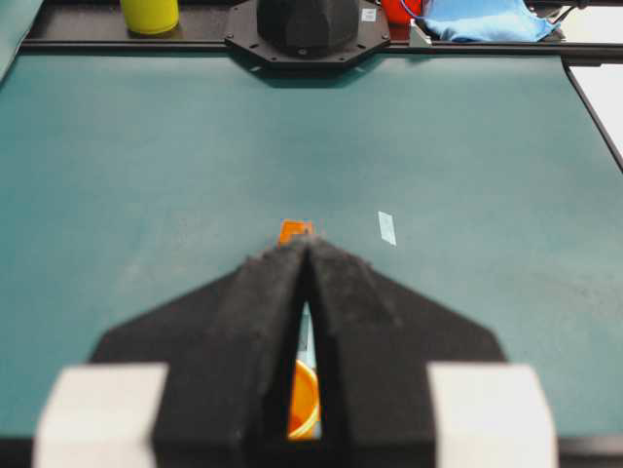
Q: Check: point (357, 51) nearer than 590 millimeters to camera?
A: no
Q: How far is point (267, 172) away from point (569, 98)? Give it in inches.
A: 15.3 inches
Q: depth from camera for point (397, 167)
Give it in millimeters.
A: 627 millimeters
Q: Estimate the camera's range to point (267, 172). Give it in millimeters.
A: 617 millimeters
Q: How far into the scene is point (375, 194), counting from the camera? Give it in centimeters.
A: 59.3 centimeters
